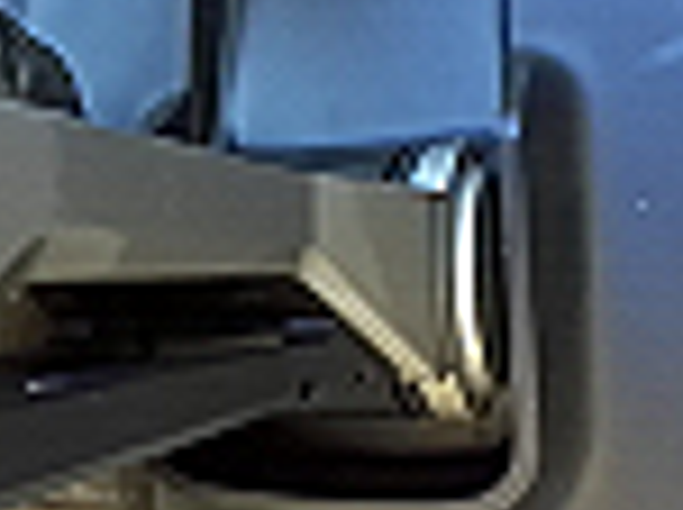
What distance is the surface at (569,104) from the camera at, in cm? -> The camera is 38.0 centimetres from the surface at (569,104).
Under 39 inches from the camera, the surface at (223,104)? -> yes
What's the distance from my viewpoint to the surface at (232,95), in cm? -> That's 49.0 centimetres.
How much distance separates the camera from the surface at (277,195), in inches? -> 9.4 inches or so.
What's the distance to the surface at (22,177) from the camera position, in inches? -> Roughly 6.1 inches.
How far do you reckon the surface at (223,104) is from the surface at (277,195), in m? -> Somewhere around 0.268 metres.
